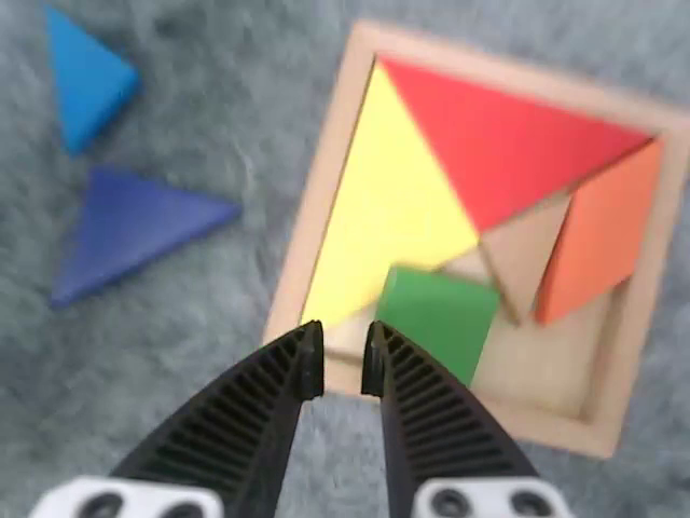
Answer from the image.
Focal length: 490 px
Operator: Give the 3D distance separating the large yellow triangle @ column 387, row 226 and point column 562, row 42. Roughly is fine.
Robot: 97 mm
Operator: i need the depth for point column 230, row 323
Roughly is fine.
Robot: 169 mm
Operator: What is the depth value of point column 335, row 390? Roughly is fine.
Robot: 164 mm
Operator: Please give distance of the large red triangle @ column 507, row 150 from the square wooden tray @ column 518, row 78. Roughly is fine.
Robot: 25 mm
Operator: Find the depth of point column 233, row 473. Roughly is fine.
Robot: 80 mm
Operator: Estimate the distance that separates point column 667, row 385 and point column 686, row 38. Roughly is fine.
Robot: 129 mm
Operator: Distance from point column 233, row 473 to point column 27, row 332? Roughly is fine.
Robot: 123 mm
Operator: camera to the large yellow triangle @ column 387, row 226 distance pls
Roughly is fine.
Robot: 168 mm
